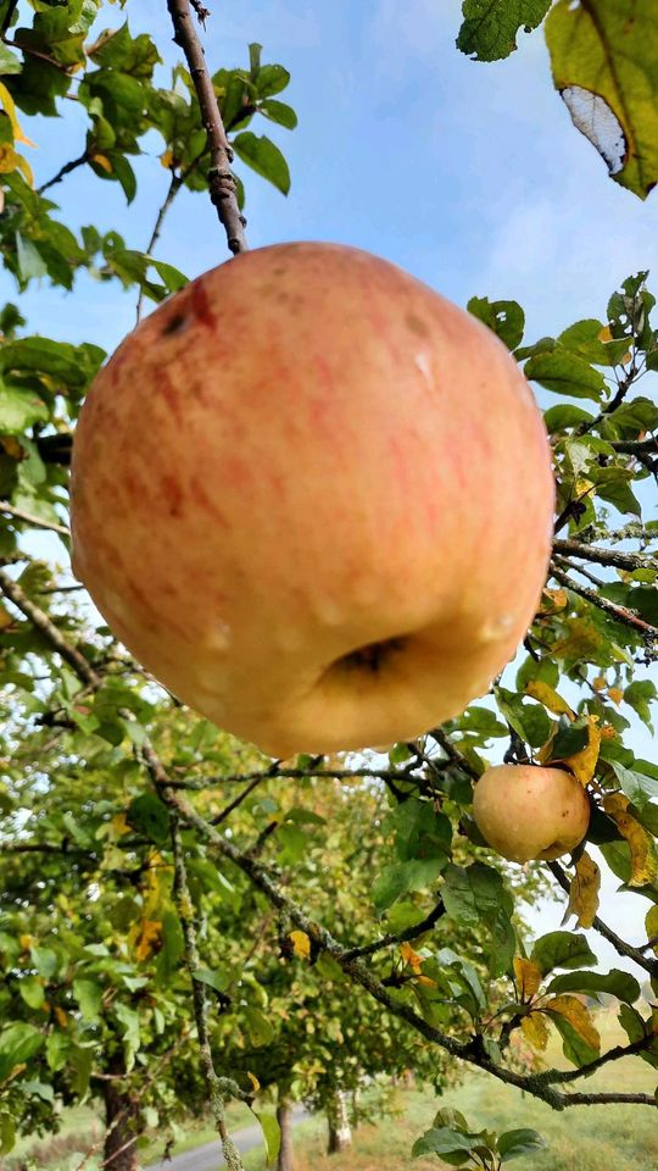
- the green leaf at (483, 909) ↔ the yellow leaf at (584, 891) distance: 6.3 centimeters
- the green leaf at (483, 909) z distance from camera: 68.0 centimeters
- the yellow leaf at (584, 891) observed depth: 66.0 centimeters
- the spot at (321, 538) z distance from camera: 36.9 centimeters
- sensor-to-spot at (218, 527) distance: 37.5 centimeters
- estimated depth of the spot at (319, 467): 37.1 centimeters
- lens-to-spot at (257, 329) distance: 39.3 centimeters
